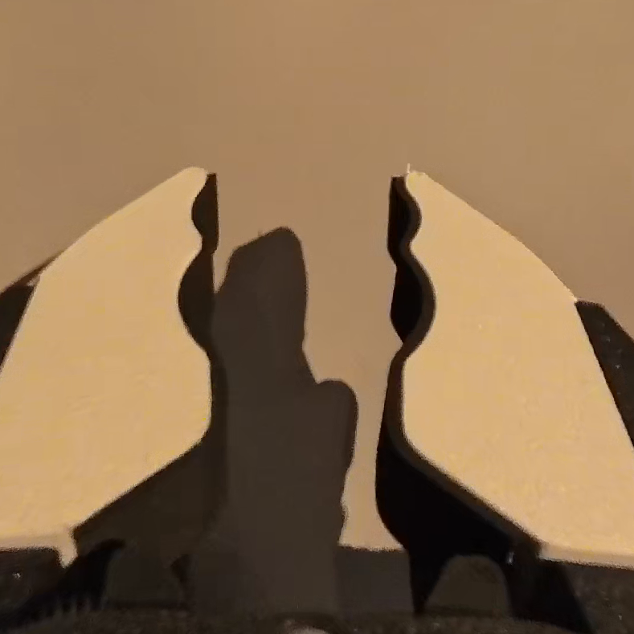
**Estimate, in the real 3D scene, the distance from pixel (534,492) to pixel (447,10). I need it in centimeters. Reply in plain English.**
The segment joining pixel (534,492) and pixel (447,10) has a length of 21.8 cm.

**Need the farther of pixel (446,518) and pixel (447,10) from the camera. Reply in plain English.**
Ranking pixel (446,518) and pixel (447,10) by depth, the farther comes out as pixel (447,10).

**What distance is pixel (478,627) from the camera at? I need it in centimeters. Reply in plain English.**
Pixel (478,627) appears at a camera distance of 5.8 cm.

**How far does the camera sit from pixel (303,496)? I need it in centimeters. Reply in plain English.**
Relative to the camera, pixel (303,496) sits at a depth of 16.3 cm.

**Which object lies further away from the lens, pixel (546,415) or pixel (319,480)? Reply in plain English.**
Seen from the camera, of pixel (546,415) and pixel (319,480) the further one is pixel (319,480).

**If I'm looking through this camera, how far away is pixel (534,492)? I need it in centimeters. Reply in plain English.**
The camera is separated from pixel (534,492) by 7.3 cm.

